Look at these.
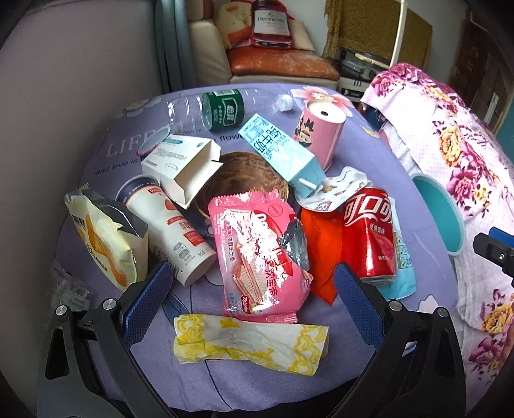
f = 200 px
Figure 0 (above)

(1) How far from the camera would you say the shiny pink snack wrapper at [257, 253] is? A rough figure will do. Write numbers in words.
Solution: sixteen centimetres
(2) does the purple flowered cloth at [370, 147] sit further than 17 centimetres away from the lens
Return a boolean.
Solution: true
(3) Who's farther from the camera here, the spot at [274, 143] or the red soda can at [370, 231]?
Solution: the spot at [274, 143]
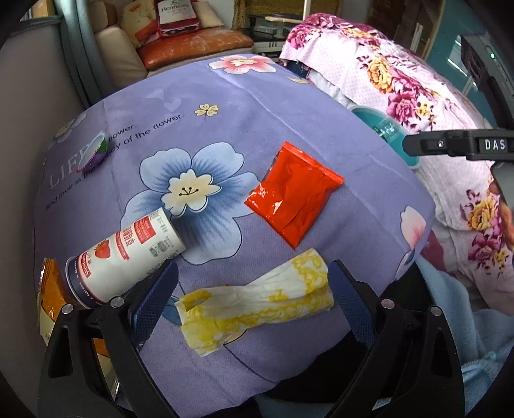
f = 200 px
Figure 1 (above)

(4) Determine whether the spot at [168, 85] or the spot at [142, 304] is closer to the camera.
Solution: the spot at [142, 304]
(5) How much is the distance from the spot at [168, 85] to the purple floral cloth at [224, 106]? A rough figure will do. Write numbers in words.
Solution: sixteen centimetres
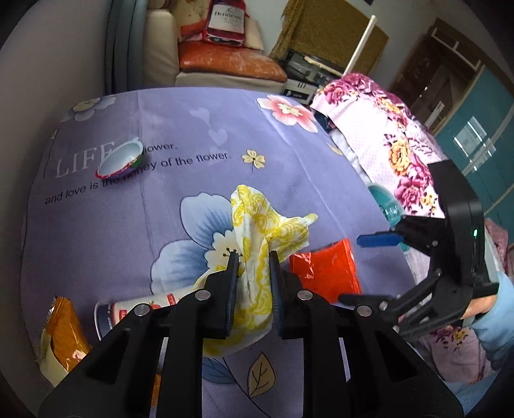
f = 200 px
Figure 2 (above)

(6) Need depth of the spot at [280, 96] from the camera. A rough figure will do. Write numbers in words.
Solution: forty-eight centimetres
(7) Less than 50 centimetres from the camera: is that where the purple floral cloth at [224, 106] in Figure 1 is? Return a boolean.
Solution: true
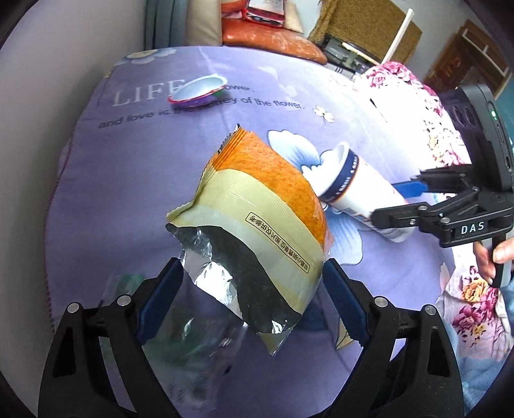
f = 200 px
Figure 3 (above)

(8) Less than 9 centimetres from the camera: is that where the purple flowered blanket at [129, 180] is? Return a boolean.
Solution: false
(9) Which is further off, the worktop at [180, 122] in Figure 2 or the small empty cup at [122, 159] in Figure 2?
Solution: the worktop
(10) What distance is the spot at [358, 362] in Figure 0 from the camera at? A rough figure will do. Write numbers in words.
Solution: thirteen centimetres
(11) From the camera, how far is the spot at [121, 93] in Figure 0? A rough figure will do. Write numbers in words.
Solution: forty-six centimetres
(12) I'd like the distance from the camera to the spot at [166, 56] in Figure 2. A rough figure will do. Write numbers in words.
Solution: sixty-four centimetres
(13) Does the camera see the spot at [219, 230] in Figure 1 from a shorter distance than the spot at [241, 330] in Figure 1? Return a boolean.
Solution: false
